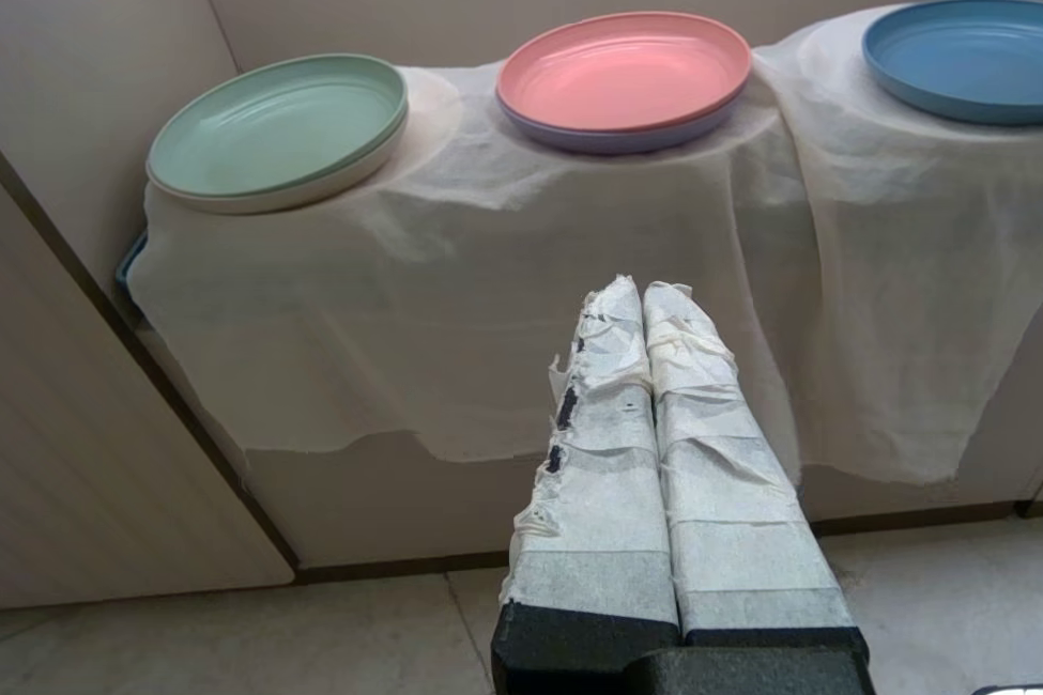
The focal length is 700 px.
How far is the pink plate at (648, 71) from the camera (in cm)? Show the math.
Physical size ≈ 20.2 cm
Edges: (501, 71), (749, 71)
Size in the image = 749 - 501 = 248 px
Distance = focal length · physical size / size in the image = 700 · 20.2 / 248 = 57.0 cm
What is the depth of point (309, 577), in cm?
80.7
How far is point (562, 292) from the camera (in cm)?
50.9
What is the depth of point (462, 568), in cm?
81.3
